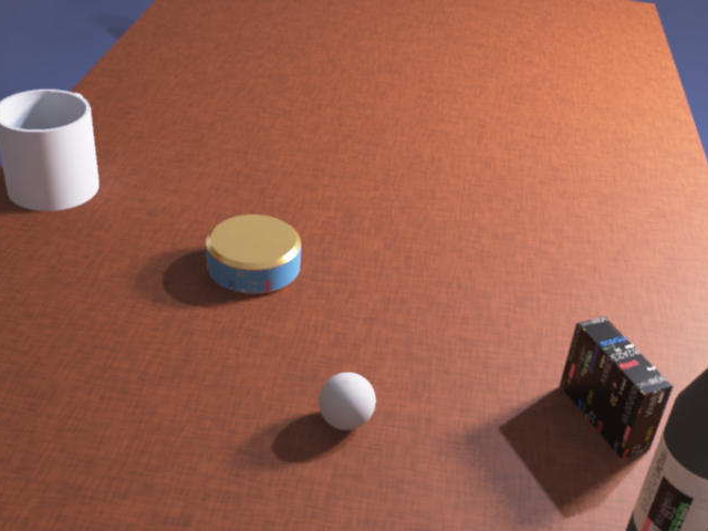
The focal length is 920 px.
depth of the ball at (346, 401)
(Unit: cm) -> 67.0 cm
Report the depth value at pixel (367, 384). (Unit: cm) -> 68.5 cm
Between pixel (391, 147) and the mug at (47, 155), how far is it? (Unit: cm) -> 38.1 cm
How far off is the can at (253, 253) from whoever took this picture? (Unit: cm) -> 81.2 cm
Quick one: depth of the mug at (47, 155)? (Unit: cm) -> 87.1 cm
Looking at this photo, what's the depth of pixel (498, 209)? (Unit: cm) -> 96.4 cm
